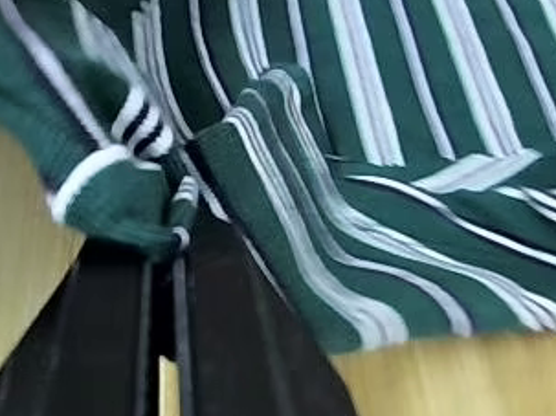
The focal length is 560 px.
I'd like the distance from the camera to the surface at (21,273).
About 0.163 m.
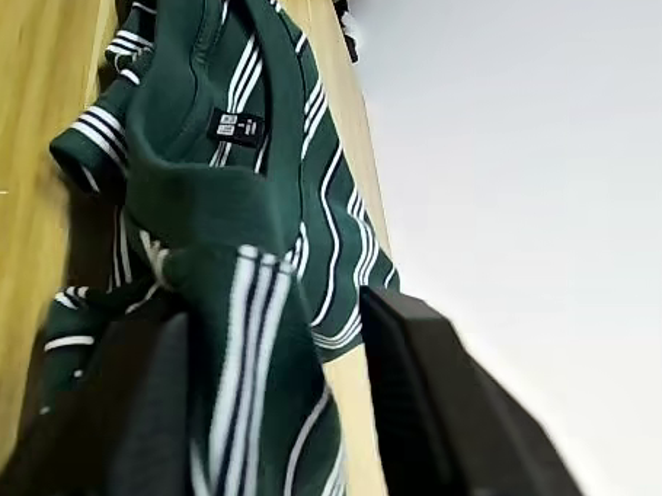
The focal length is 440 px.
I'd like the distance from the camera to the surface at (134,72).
About 0.154 m.
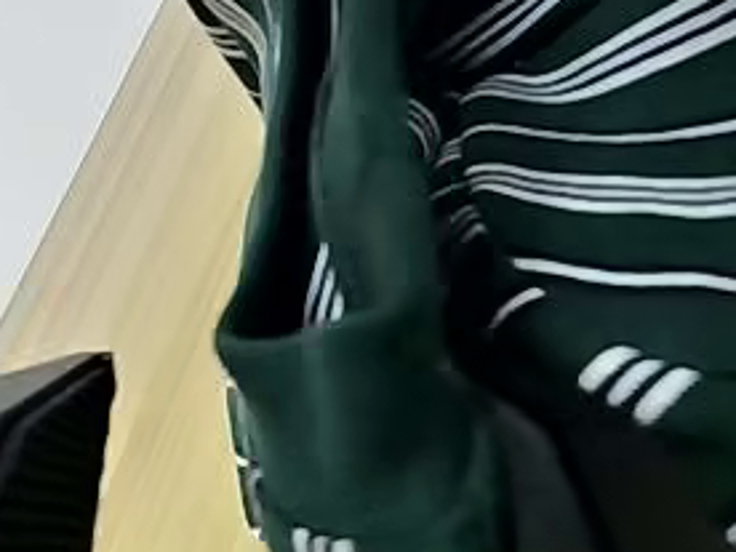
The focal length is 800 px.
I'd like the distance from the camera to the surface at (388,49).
About 0.103 m.
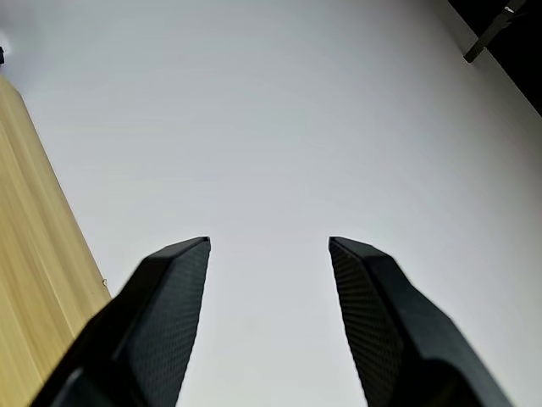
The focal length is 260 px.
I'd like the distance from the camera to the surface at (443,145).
About 0.881 m.
